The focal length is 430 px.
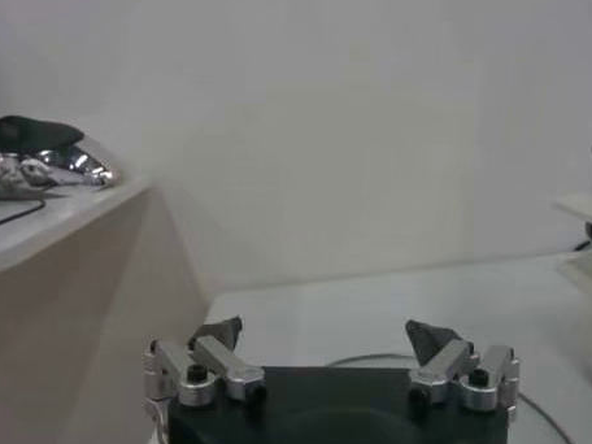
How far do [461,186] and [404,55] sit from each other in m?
0.213

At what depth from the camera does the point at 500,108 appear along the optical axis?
2.000 ft

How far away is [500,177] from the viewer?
2.095 feet

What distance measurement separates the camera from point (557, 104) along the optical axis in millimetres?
603

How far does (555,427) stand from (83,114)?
0.700m

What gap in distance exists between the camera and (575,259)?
0.358m

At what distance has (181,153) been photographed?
657 mm

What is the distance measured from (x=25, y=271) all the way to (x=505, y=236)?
791 millimetres

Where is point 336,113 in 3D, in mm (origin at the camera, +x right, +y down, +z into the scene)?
(61, -159, 626)

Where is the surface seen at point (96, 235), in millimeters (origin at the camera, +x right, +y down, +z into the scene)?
(-323, 22, 702)

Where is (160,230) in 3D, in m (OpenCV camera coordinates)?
(-0.218, 0.014, 0.696)

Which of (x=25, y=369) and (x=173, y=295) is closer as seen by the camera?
(x=173, y=295)

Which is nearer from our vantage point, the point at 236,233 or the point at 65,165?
the point at 65,165

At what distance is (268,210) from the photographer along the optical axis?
677 mm

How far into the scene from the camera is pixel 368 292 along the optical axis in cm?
63.5

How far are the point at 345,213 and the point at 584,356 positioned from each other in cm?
36.1

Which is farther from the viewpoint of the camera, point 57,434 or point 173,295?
point 57,434

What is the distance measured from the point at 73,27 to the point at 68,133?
0.504 ft

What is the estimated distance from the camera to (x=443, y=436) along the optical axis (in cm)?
13.1

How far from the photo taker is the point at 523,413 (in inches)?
14.75

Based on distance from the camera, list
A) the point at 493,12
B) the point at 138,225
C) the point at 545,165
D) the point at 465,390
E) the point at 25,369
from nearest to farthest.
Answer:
1. the point at 465,390
2. the point at 493,12
3. the point at 545,165
4. the point at 138,225
5. the point at 25,369

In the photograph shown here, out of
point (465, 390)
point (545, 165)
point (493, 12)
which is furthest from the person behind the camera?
point (545, 165)
